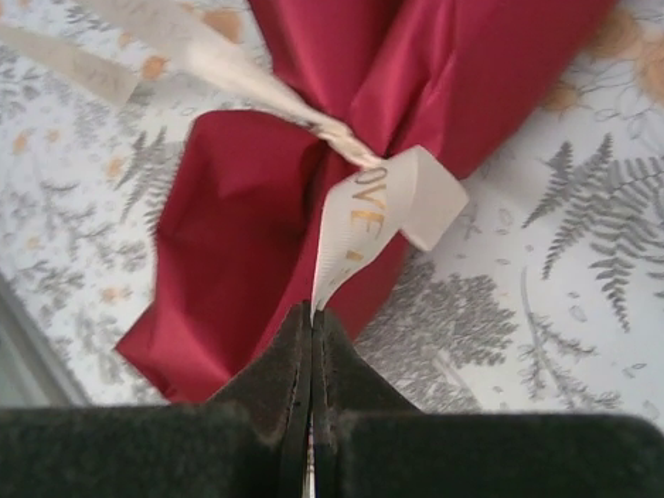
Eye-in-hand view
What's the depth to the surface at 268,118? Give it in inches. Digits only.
10.7
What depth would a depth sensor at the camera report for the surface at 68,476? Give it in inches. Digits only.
1.3
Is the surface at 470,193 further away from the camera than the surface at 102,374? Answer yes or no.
no
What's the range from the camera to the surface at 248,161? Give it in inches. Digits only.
10.6
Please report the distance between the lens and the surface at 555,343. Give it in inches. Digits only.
10.7
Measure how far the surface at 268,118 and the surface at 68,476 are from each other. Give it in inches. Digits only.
10.0
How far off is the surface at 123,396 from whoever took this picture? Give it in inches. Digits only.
14.7
